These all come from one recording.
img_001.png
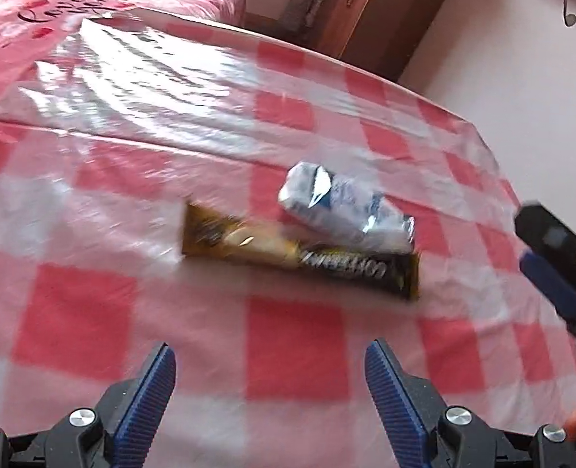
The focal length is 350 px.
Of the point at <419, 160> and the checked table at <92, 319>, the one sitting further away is the point at <419, 160>.
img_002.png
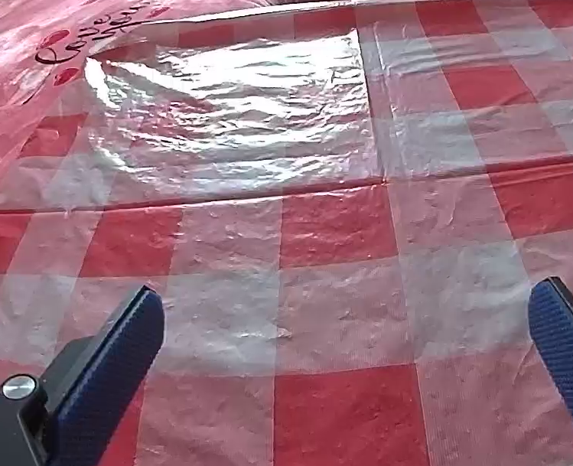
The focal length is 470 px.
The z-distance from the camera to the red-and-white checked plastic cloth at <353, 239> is 9.0in.
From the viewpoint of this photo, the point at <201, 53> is 15.5in away.
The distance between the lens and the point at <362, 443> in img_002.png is 6.4in.
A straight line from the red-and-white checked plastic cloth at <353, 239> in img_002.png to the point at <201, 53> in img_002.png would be 10.1in long.
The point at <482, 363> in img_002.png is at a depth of 6.8in.
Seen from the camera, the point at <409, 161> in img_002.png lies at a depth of 10.1in.
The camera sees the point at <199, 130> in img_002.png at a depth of 12.4in.
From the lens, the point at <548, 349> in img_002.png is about 3.8in away.
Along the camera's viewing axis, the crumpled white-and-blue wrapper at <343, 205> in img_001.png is 8.6in out.
